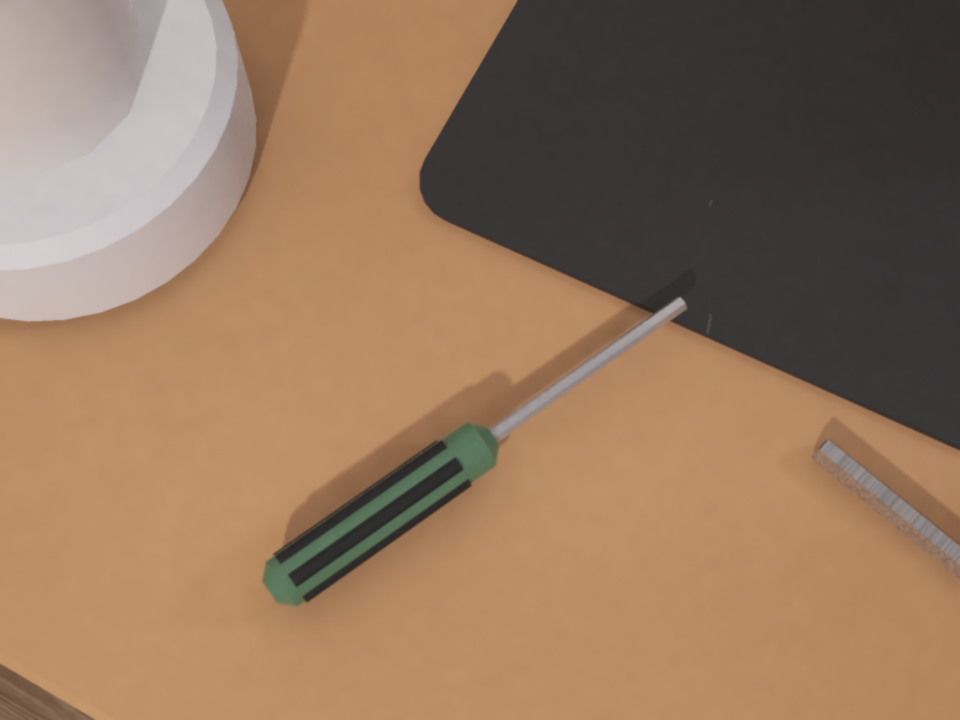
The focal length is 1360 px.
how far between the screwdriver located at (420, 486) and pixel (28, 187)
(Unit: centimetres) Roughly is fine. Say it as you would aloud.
Ten centimetres.
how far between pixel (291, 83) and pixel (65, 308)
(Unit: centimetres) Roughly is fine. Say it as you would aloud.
Eight centimetres.
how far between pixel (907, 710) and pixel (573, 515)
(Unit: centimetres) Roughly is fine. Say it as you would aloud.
Eight centimetres.
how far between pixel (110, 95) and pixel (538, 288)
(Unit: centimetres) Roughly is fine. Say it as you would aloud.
Ten centimetres.
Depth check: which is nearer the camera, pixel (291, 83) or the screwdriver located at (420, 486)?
The screwdriver located at (420, 486).
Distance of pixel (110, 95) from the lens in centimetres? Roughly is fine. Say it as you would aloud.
Twenty-nine centimetres.
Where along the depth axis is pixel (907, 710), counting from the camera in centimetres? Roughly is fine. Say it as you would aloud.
Twenty-eight centimetres.
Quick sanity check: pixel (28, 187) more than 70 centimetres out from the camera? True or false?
False.
